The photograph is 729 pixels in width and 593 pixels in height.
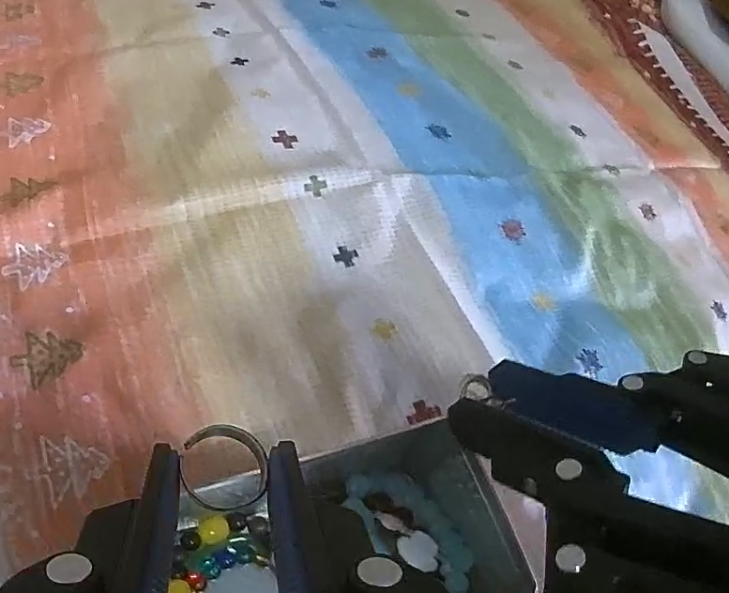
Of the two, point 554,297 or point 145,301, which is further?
point 554,297

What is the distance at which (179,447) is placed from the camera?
0.269 metres

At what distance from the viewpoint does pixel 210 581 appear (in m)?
0.231

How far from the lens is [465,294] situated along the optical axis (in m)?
0.376

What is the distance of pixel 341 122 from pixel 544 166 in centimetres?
18.7

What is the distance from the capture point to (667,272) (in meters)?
0.464

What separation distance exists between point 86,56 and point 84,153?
134 millimetres

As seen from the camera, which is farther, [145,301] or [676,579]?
[145,301]

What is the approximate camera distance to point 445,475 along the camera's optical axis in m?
0.258

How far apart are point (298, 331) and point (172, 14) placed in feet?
1.231

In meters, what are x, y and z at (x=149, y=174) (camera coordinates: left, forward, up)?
(0.143, 0.366, 0.084)

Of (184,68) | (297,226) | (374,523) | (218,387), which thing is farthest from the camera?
(184,68)

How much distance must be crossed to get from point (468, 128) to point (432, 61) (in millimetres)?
111

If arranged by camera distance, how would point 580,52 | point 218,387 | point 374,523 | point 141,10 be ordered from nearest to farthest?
point 374,523, point 218,387, point 141,10, point 580,52

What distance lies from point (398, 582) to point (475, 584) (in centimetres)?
19.6

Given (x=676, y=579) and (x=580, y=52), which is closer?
(x=676, y=579)

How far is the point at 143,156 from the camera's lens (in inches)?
14.82

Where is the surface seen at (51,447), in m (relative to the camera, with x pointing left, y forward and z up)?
(0.150, 0.244, -0.074)

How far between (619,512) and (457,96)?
1.553 feet

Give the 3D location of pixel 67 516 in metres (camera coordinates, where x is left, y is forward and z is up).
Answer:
(0.133, 0.226, -0.103)

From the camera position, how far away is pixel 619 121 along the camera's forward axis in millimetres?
612

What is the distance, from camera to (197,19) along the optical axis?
504 mm

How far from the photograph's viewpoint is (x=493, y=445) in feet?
0.530
